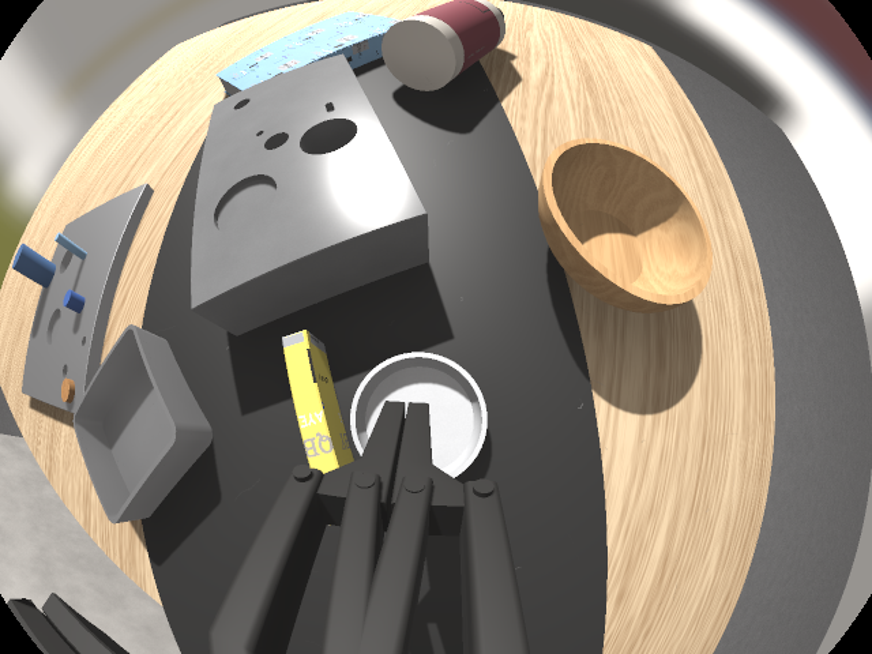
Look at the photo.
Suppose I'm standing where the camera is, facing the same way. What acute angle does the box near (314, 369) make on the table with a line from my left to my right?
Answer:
72 deg
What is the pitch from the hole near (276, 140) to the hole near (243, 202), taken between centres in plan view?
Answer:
0.05 m
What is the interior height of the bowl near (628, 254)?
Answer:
0.04 m
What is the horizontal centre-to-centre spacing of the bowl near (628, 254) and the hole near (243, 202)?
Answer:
0.20 m
